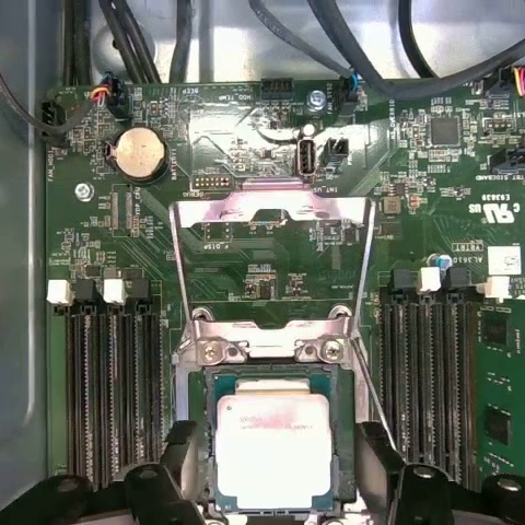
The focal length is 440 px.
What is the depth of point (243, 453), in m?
0.163
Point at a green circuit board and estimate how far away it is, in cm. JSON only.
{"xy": [470, 174], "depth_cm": 17.4}
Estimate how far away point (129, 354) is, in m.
0.170
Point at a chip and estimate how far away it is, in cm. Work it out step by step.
Pixel: (444, 126)
Edge pixels: (430, 131), (458, 131)
Apparent span = 458 - 430 = 28 px
Actual span ~ 1.2 cm
Distance from the camera = focal length * actual span / apparent span = 440 * 1.2 / 28 = 18.9 cm
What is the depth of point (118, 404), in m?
0.171
